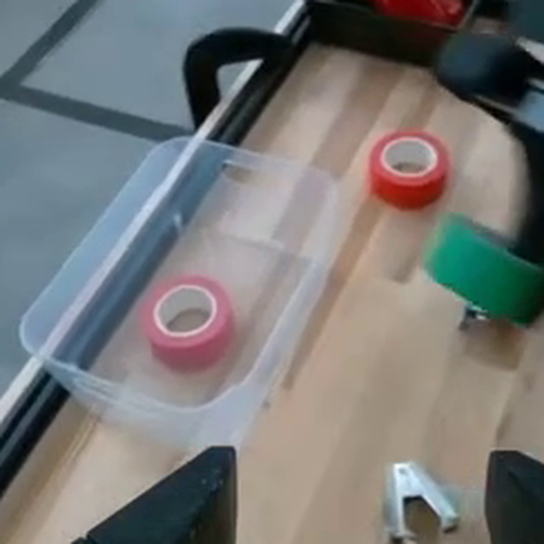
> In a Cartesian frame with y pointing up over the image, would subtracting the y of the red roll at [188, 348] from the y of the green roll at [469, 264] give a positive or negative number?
positive
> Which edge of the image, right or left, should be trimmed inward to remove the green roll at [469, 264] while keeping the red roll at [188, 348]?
right
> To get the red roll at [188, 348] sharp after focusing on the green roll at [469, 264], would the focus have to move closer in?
no
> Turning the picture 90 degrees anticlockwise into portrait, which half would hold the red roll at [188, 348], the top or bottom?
bottom
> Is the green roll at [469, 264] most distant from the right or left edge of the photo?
left
